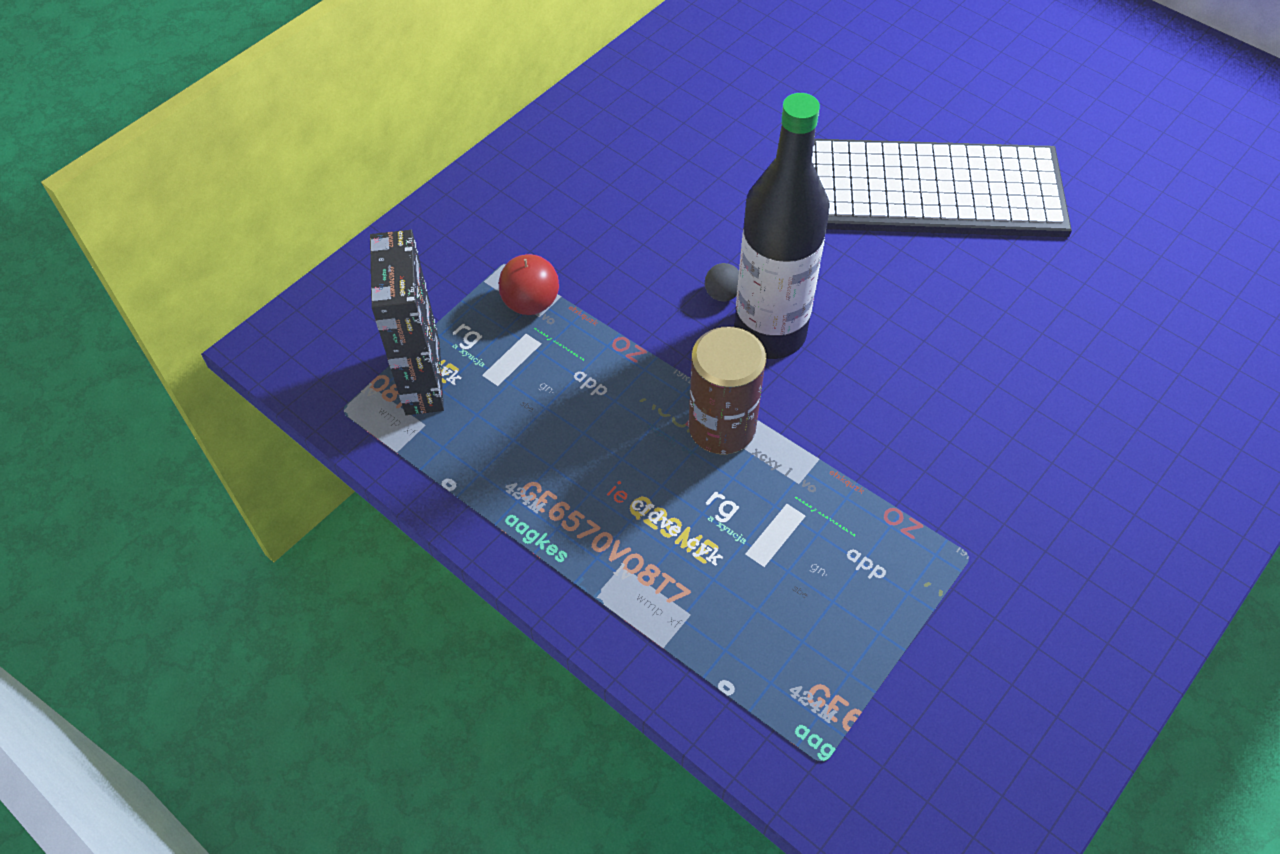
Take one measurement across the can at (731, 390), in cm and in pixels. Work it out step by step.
Real span ≈ 6.3 cm
Edge pixels: (690, 387), (760, 393)
Span in pixels = √((760 - 690)² + (393 - 387)²) = 70 px
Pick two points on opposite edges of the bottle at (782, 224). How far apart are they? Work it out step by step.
Real span ≈ 7.4 cm
Edge pixels: (744, 220), (825, 230)
Span in pixels = √((825 - 744)² + (230 - 220)²) = 82 px
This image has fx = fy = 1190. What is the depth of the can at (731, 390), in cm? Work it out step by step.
Distance from the camera = focal length · real span / span in pixels = 1190 · 6.3 / 70 = 107.1 cm
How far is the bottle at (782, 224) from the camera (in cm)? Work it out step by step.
Distance from the camera = focal length · real span / span in pixels = 1190 · 7.4 / 82 = 107.4 cm
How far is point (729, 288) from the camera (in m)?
1.221
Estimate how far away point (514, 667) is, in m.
1.708
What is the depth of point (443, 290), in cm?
126.1
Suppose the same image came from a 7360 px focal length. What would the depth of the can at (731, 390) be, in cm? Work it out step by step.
Distance from the camera = focal length · real span / span in pixels = 7360 · 6.3 / 70 = 662.4 cm
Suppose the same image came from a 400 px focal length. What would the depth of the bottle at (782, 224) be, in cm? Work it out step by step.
Distance from the camera = focal length · real span / span in pixels = 400 · 7.4 / 82 = 36.1 cm
